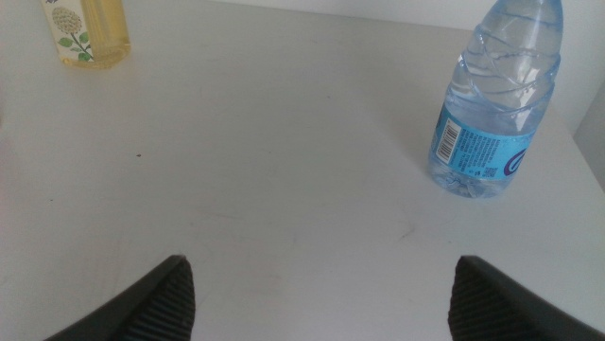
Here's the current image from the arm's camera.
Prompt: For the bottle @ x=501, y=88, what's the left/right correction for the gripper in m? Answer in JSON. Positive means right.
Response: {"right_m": 0.115}

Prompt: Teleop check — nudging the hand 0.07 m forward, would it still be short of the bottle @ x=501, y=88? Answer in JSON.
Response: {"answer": true}

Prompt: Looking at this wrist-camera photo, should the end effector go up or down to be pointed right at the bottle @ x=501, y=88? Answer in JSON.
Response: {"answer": "up"}

